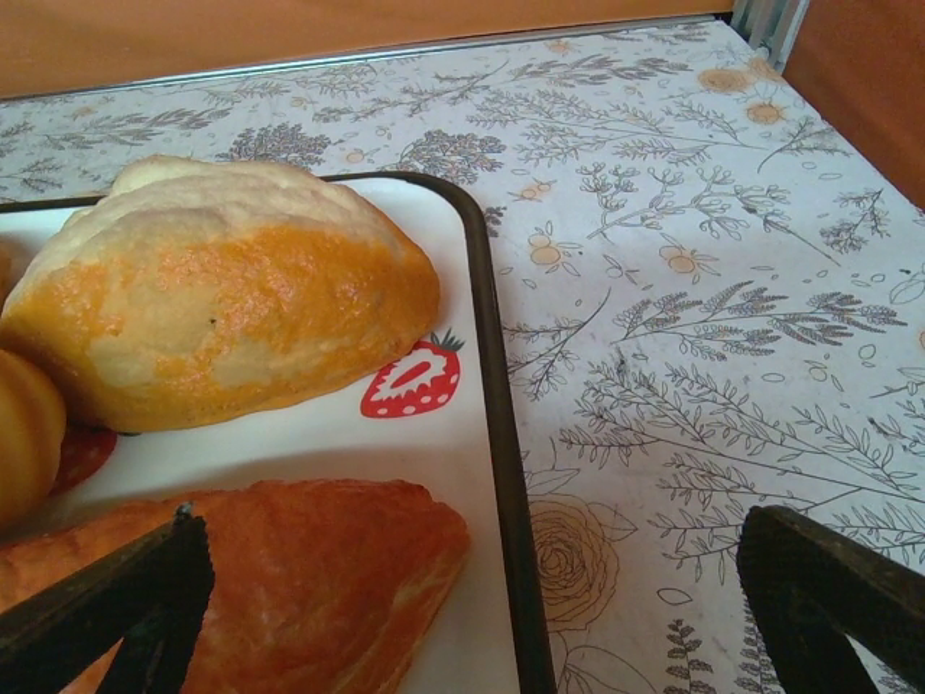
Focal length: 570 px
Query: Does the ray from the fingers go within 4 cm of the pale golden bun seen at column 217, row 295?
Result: no
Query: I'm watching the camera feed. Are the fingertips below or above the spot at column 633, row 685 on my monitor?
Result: above
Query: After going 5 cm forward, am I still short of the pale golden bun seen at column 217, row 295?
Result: yes
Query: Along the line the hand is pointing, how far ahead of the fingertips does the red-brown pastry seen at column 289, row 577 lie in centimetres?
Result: ~1.6 cm
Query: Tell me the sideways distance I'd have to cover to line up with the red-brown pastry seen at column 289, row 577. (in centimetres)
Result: left: 4.0 cm
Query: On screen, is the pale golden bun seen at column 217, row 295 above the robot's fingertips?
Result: yes
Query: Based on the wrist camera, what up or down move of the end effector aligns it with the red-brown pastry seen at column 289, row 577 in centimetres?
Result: down: 2.8 cm
